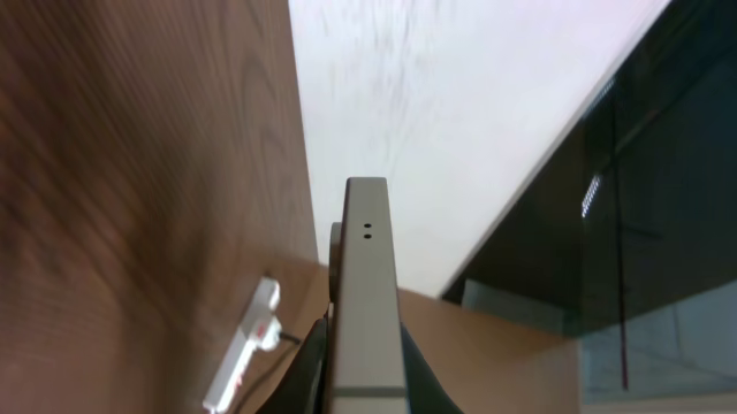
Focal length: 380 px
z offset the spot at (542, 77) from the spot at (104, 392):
10.0 cm
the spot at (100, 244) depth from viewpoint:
26.4 cm
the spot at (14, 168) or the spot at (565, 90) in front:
the spot at (14, 168)
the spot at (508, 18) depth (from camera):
37.0 cm
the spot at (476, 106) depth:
47.5 cm
